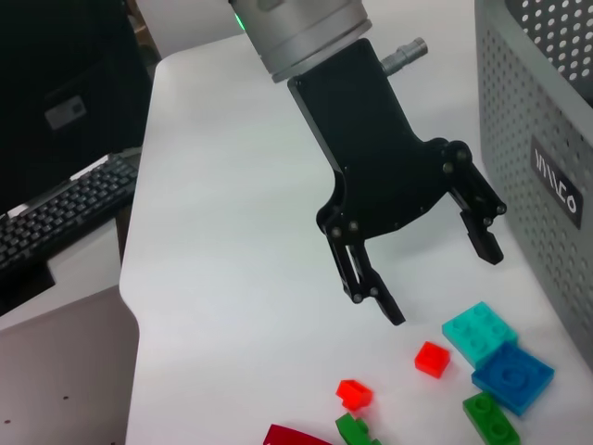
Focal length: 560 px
Not the pixel distance, the real one: how far is the point at column 29, row 361 from the point at column 360, row 88? Round it. Tell me briefly.
=> Roughly 70 cm.
Which of these two is further from the camera: the point at column 80, row 195, the point at column 287, row 59? Tell me briefly.
=> The point at column 80, row 195 is more distant.
What distance separates the point at column 573, row 127 from the camera? Round it. Tell me briefly.
=> 24 cm, roughly.
does the camera sit more than 20 cm from the point at column 360, row 88
True or false?
=> True.
Estimate depth: the point at column 167, row 135. Round it. Tell me briefly.
=> The point at column 167, row 135 sits about 60 cm away.
Work out whether the point at column 470, row 30 or the point at column 29, row 361 is the more distant one. Tell me briefly.
=> The point at column 29, row 361 is more distant.
